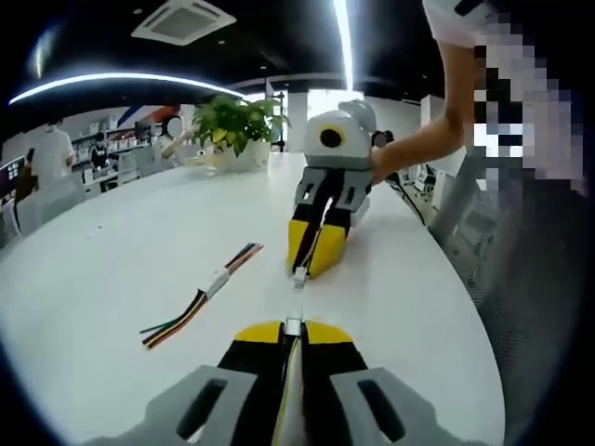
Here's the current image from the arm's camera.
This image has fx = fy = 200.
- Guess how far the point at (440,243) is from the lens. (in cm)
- Looks like 25.3 cm.
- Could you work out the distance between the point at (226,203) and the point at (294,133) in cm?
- roughly 507.8 cm
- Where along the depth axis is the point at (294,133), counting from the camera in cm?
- It's about 477.9 cm away.
